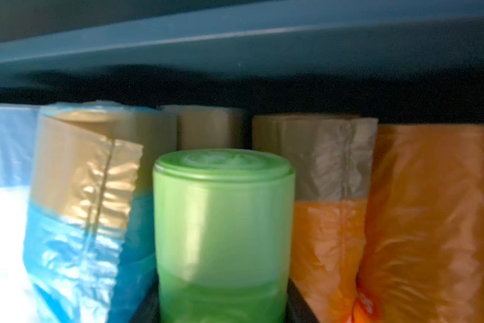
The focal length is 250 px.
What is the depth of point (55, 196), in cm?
7.6
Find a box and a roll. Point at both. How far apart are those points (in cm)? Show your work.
Box: at (203, 48), depth ≈ 7.7 cm
Roll: at (222, 234), depth ≈ 6.7 cm
Difference across the image ≈ 5.0 cm
Depth difference = 7.7 - 6.7 = 1.0 cm
Distance = √(difference across the image² + depth difference²) = √(5.0² + 1.0²) = 5.1 cm
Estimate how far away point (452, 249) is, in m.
0.081
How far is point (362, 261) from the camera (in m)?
0.097
